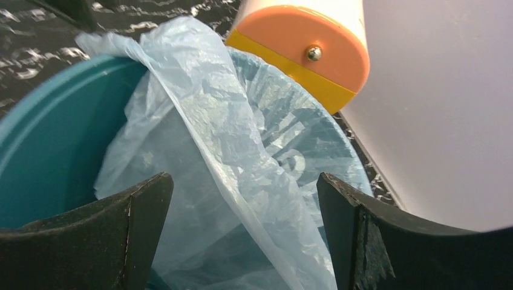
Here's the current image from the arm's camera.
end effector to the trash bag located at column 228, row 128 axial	33 millimetres
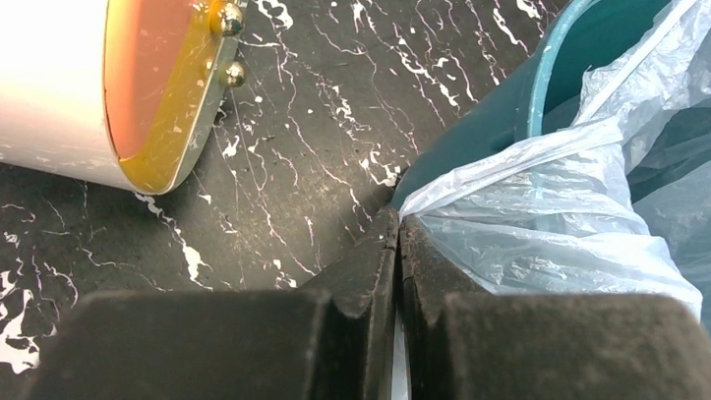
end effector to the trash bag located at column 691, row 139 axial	100 millimetres
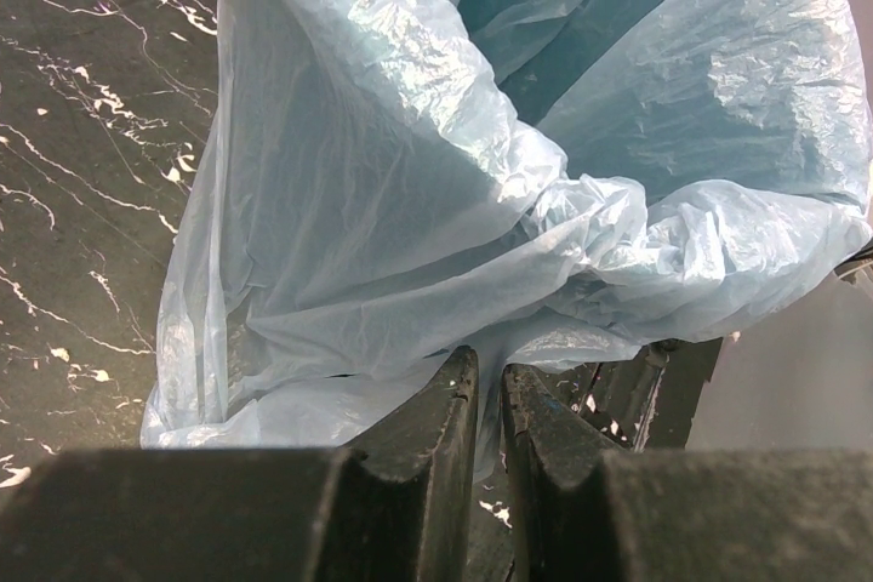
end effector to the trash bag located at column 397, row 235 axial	13 millimetres
